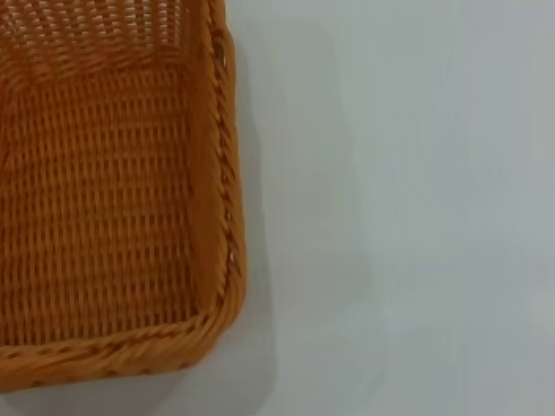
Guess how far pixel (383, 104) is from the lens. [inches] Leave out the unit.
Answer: 23.2
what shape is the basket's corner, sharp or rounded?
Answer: the corner is rounded.
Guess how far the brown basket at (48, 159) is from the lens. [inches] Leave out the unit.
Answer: 22.5
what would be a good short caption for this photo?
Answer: empty woven basket on a plain surface
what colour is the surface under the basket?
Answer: it's a pale greyish white.
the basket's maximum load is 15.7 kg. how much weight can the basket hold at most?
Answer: it can hold at most 15.7 kg.
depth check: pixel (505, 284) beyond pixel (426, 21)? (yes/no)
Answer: No
